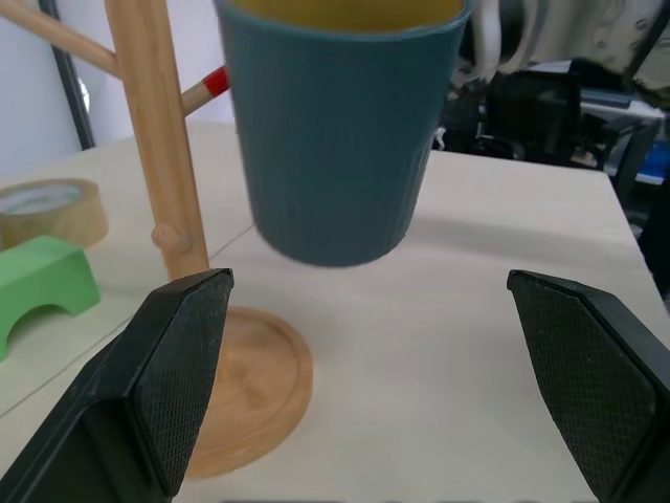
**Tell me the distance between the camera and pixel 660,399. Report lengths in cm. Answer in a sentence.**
It's roughly 5.8 cm from the lens.

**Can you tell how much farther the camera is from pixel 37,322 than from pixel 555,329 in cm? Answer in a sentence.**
My estimate is 22.6 cm.

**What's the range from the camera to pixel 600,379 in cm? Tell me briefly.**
Roughly 6.9 cm from the viewpoint.

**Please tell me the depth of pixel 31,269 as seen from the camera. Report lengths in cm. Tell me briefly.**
Roughly 28.7 cm.

